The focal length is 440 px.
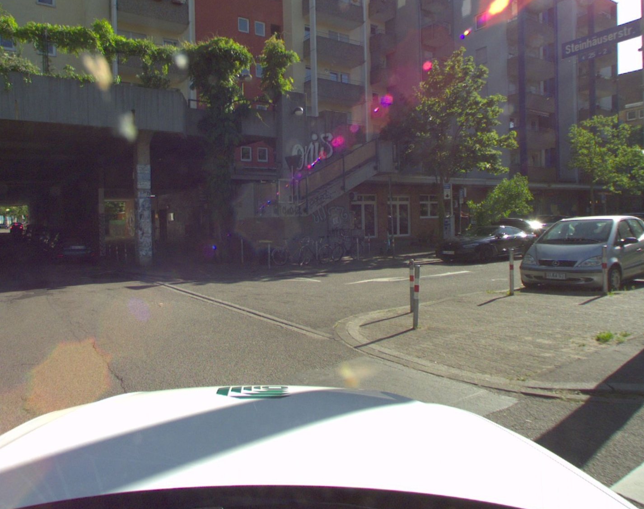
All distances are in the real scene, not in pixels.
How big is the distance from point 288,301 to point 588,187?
138 feet

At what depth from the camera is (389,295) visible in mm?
9932

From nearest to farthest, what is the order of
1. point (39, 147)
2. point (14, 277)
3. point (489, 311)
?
point (489, 311)
point (14, 277)
point (39, 147)

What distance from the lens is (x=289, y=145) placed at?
1743cm

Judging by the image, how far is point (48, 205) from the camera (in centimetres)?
4041

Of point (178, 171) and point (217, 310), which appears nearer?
point (217, 310)

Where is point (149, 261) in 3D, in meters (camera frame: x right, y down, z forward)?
(-6.50, 0.30, 15.65)

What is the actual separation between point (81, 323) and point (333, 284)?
630cm

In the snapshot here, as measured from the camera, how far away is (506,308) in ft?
26.4

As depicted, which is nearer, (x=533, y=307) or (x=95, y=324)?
(x=95, y=324)

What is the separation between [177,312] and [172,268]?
802cm

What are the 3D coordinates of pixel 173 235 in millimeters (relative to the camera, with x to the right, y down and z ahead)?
(-9731, -1185, 27206)

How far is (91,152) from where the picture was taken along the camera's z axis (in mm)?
18667

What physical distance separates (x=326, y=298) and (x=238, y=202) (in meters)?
9.17

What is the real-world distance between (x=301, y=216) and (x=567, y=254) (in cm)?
995

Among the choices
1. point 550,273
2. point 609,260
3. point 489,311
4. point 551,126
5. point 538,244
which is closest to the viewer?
point 489,311

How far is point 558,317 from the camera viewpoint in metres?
7.16

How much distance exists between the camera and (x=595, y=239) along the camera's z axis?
10417 millimetres

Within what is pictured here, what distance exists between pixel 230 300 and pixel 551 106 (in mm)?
36019

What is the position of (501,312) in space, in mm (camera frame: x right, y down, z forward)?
(2777, 880, 7750)

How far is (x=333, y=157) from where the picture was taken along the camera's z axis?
747 inches

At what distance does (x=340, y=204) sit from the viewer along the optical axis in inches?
763
